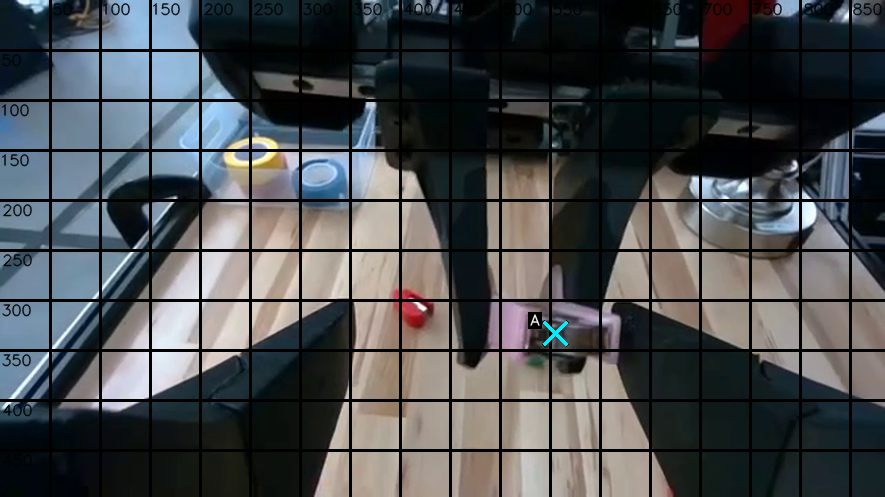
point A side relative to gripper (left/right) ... right
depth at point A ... 9.6cm
